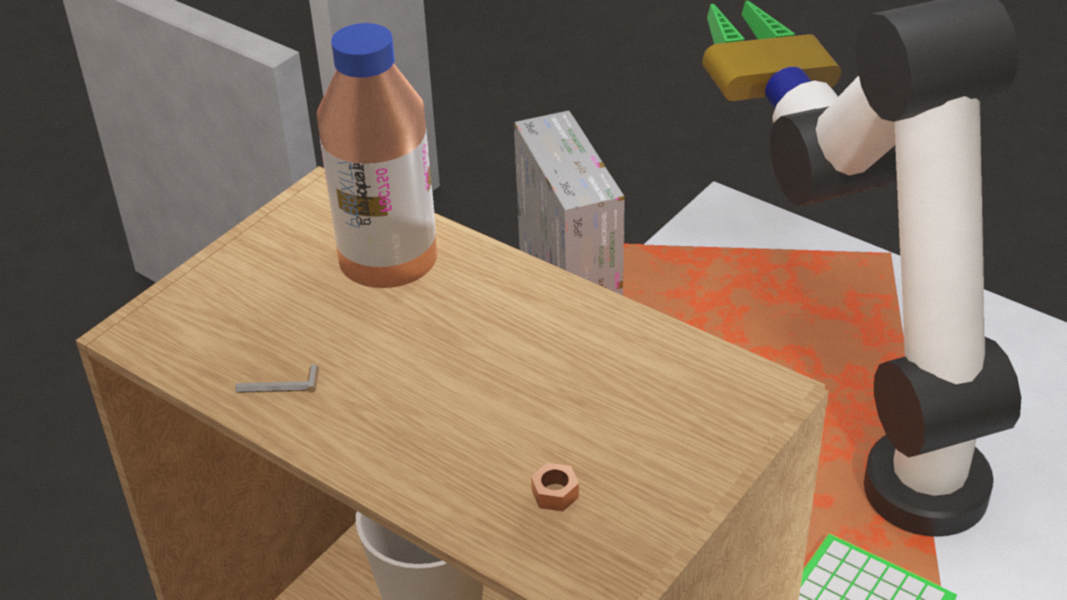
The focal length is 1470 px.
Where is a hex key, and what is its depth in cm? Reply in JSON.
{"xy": [283, 385], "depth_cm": 72.8}
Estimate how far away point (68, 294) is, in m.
3.016
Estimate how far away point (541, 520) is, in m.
0.663
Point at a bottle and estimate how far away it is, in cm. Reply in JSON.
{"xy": [376, 162], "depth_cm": 73.5}
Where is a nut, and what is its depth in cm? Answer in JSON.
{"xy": [554, 496], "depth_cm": 66.0}
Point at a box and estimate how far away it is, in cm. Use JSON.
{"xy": [568, 201], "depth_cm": 148.7}
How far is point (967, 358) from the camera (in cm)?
131.7
